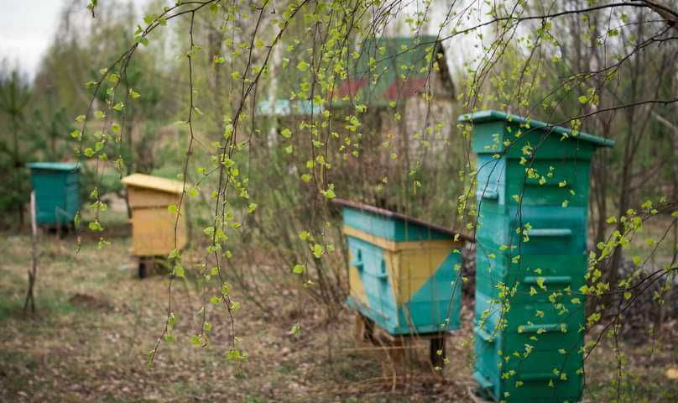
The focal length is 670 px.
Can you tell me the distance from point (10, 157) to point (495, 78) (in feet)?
40.2

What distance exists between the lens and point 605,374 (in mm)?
6043

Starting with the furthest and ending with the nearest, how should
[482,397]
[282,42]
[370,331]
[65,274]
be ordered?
[65,274], [282,42], [370,331], [482,397]

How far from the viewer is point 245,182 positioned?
8.58 ft

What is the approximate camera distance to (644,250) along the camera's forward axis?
390 inches

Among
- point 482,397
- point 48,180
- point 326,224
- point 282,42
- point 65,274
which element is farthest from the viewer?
point 48,180

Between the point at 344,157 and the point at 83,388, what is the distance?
3732mm

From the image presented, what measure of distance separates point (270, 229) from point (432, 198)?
1979 millimetres

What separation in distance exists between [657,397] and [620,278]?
2.79 m

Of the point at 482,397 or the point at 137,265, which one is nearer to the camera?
the point at 482,397

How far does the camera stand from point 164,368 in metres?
6.30

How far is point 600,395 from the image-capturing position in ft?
17.6

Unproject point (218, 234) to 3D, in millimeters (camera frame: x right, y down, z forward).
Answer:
(-443, 122, 2451)

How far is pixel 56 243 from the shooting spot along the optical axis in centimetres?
1223

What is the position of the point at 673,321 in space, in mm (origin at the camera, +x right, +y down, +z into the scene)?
(3553, 1270, 7078)

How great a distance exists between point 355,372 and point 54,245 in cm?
800

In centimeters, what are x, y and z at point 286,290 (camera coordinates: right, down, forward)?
(-71, 120, 902)

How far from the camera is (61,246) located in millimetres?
12250

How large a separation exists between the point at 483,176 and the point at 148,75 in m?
16.2

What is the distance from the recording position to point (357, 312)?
6.82m

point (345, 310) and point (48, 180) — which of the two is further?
point (48, 180)

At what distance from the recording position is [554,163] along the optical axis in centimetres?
451
